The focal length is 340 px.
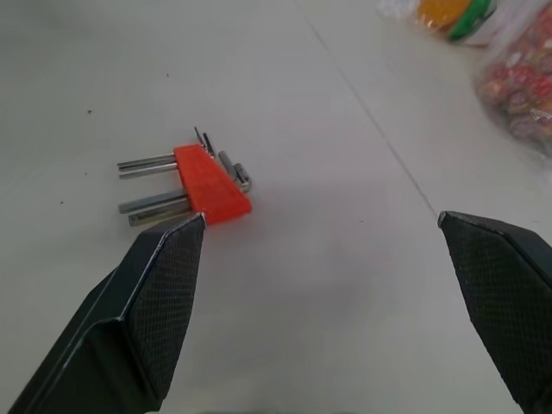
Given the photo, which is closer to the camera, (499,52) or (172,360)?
(172,360)

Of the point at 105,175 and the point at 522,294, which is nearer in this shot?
the point at 522,294

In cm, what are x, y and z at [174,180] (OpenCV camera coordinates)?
(-5.5, -1.5, 19.1)

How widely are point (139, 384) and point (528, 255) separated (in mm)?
81

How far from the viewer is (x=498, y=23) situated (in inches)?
17.47

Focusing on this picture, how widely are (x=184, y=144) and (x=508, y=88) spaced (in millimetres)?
390

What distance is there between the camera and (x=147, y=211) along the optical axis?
173 millimetres

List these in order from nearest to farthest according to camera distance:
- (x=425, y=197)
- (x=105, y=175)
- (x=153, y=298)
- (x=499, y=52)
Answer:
(x=153, y=298), (x=105, y=175), (x=425, y=197), (x=499, y=52)

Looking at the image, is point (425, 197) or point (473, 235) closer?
point (473, 235)

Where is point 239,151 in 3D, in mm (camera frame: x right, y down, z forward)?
(-21, -36, 220)

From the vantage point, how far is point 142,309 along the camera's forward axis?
63 millimetres

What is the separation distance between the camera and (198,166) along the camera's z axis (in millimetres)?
186

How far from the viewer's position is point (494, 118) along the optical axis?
0.408 meters

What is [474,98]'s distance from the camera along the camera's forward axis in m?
0.420

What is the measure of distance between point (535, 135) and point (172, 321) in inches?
18.54

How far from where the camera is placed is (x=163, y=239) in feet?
0.246

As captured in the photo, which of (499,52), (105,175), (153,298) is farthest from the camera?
(499,52)

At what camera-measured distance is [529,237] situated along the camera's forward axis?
72mm

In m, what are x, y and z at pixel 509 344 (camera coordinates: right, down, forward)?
(0.050, 0.029, 0.071)

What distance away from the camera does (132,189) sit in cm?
17.8

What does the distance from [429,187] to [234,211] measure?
184 mm

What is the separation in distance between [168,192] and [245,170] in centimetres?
4.9

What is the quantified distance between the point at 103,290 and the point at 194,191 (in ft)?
0.377
